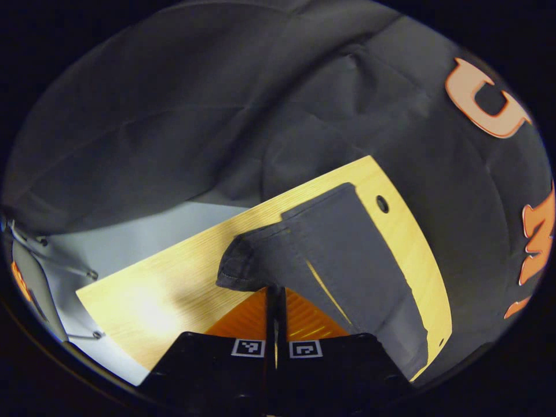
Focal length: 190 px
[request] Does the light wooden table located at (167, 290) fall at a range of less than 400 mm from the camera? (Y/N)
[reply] Y
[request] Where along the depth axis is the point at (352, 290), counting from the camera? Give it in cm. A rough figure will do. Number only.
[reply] 26
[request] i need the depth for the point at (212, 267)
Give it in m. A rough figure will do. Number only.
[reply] 0.21
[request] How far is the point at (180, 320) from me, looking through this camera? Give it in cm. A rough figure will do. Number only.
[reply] 16
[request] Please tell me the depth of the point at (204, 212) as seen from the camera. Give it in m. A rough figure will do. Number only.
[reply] 1.00
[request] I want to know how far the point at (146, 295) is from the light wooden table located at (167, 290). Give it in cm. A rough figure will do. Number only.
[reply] 3
